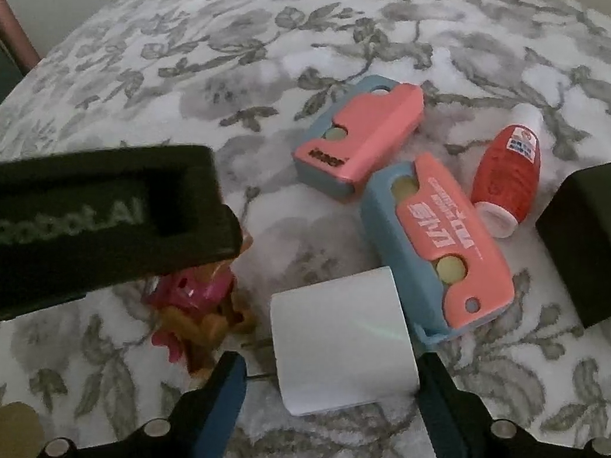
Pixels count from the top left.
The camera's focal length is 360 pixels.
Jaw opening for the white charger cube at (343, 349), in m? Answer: 0.040 metres
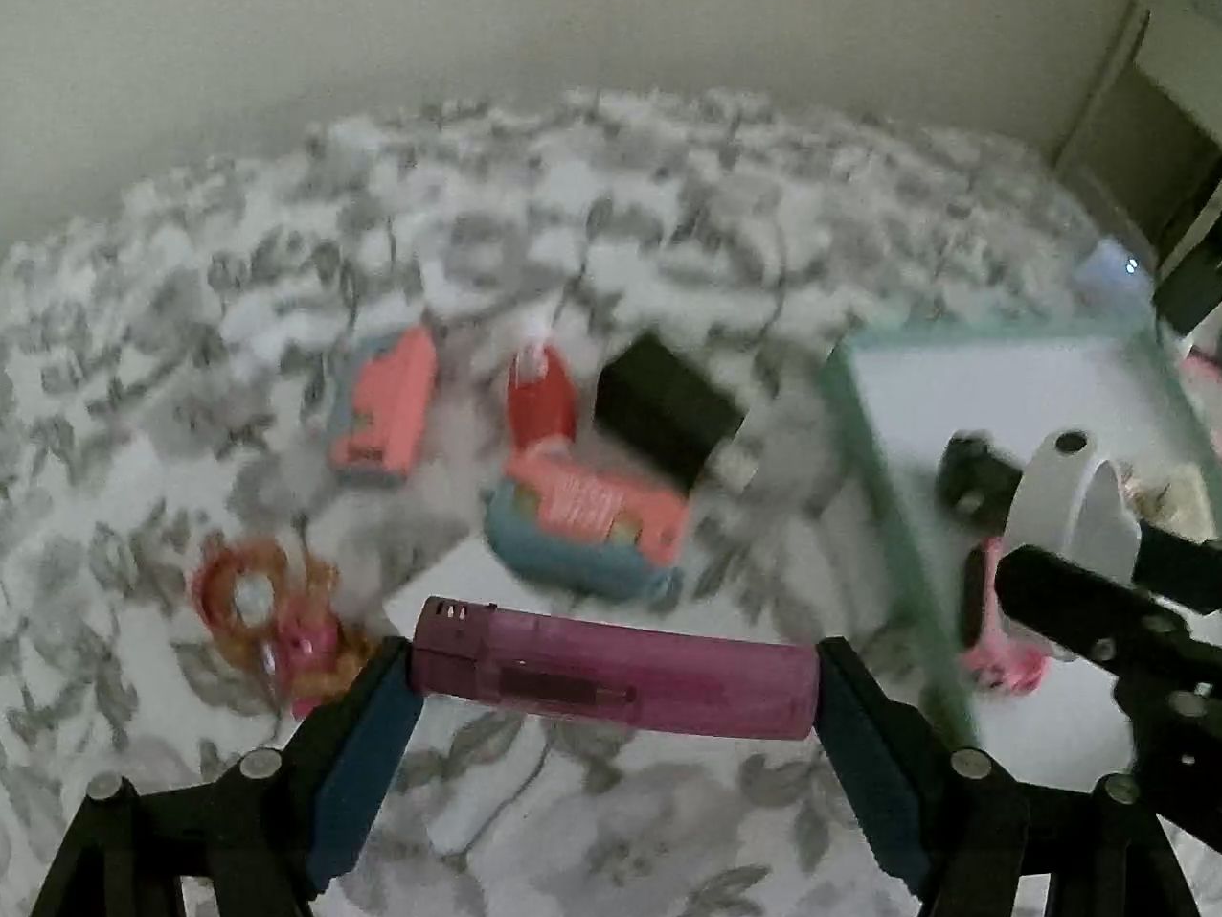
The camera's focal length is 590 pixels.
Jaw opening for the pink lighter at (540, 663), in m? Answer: 0.018 metres
